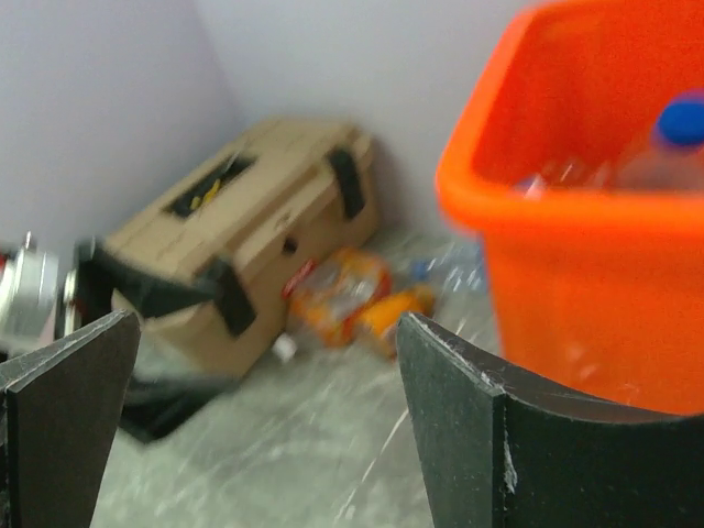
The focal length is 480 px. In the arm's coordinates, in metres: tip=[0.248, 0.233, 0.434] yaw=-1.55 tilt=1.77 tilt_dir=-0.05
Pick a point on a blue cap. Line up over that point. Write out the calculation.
Blue cap: at (690, 118)
Going straight down, the gripper lands: below the image
Offset right in the image ≈ 0.235 m
Offset up in the image ≈ 0.173 m
Image right, in the arm's axes = (cos(yaw), sin(yaw)) = (cos(-1.55), sin(-1.55)) = (0.021, -1.000)
Image up, in the arm's axes = (-sin(yaw), cos(yaw)) = (1.000, 0.021)
Move = offset right × image right + offset up × image up = 0.235 × (0.021, -1.000) + 0.173 × (1.000, 0.021) = (0.178, -0.231) m
Target = tip + move = (0.248, 0.233) + (0.178, -0.231) = (0.426, 0.002) m
Distance to move = √(0.178² + (-0.231)²) = 0.292 m
Already lined up (within 0.02 m)? 0.292 ≥ 0.02, so no
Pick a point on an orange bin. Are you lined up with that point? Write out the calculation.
Orange bin: at (615, 266)
Going straight down, the gripper lands: below the image
Offset right in the image ≈ 0.143 m
Offset up in the image ≈ 0.074 m
Image right, in the arm's axes = (cos(yaw), sin(yaw)) = (cos(-1.55), sin(-1.55)) = (0.021, -1.000)
Image up, in the arm's axes = (-sin(yaw), cos(yaw)) = (1.000, 0.021)
Move = offset right × image right + offset up × image up = 0.143 × (0.021, -1.000) + 0.074 × (1.000, 0.021) = (0.077, -0.141) m
Target = tip + move = (0.248, 0.233) + (0.077, -0.141) = (0.325, 0.092) m
Distance to move = √(0.077² + (-0.141)²) = 0.161 m
Lined up (within 0.02 m)? 0.161 ≥ 0.02, so no
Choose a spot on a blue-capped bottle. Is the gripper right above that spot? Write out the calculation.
Blue-capped bottle: at (677, 165)
Going straight down, the gripper lands: below the image
Offset right in the image ≈ 0.235 m
Offset up in the image ≈ 0.178 m
Image right, in the arm's axes = (cos(yaw), sin(yaw)) = (cos(-1.55), sin(-1.55)) = (0.021, -1.000)
Image up, in the arm's axes = (-sin(yaw), cos(yaw)) = (1.000, 0.021)
Move = offset right × image right + offset up × image up = 0.235 × (0.021, -1.000) + 0.178 × (1.000, 0.021) = (0.183, -0.231) m
Target = tip + move = (0.248, 0.233) + (0.183, -0.231) = (0.431, 0.002) m
Distance to move = √(0.183² + (-0.231)²) = 0.295 m
Lined up (within 0.02 m)? 0.295 ≥ 0.02, so no
